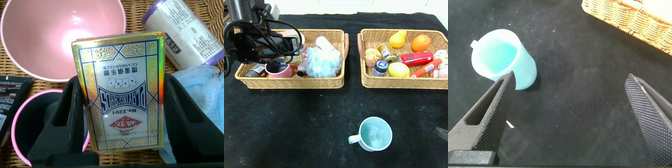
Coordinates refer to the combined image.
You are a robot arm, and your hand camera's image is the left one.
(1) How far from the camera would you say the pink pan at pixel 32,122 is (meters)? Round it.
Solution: 0.20 m
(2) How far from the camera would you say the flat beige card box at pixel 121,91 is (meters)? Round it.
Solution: 0.11 m
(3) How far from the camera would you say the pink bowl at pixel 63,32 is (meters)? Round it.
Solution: 0.25 m
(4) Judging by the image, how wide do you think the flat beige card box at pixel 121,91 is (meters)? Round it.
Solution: 0.06 m
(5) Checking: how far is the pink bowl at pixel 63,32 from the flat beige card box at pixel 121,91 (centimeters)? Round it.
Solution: 18 cm
